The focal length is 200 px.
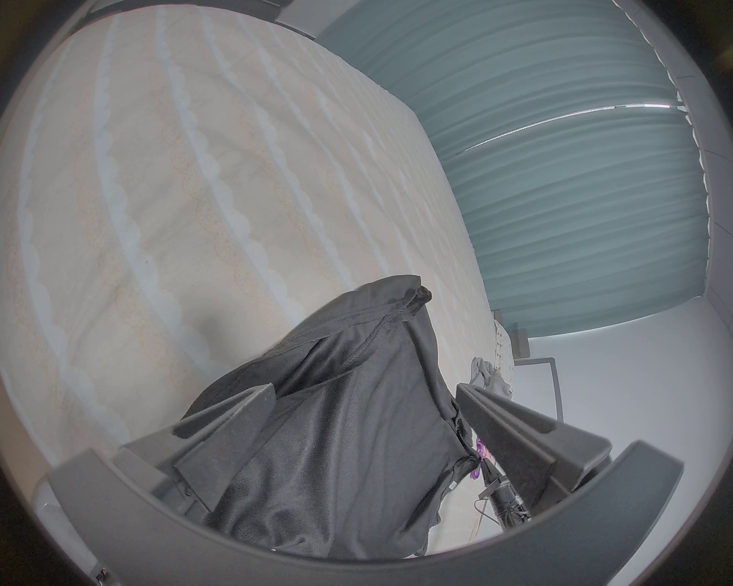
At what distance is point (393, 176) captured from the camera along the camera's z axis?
0.37 m

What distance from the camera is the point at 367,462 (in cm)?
18.0

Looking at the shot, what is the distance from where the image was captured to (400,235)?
337 mm

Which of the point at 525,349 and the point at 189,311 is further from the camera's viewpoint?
the point at 525,349

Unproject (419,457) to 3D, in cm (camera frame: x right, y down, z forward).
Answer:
(9.1, 27.7, 26.7)

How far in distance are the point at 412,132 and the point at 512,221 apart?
3.306 ft

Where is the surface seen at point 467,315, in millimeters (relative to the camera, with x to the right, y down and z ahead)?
(348, 77, 631)

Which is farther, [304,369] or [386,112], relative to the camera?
[386,112]

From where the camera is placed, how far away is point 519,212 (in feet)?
3.67

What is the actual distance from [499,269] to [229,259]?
1.74 meters

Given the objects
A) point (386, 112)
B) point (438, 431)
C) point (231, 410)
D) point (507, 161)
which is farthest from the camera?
point (507, 161)

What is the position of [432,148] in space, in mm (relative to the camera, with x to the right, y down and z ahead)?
(368, -793, 911)

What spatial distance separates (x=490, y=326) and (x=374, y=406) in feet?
3.85

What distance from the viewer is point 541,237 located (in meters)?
1.11

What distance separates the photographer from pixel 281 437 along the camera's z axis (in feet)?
0.40

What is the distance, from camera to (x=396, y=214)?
34.4cm

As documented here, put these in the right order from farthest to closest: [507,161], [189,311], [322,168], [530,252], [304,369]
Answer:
[530,252] > [507,161] > [322,168] > [304,369] > [189,311]

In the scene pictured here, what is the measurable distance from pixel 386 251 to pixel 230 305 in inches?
8.74

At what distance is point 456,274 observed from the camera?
60.2 cm

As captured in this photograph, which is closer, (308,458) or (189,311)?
(189,311)

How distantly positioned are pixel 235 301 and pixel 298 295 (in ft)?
0.18

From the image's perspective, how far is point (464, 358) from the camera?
1.704 feet

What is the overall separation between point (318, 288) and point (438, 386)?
0.929 ft
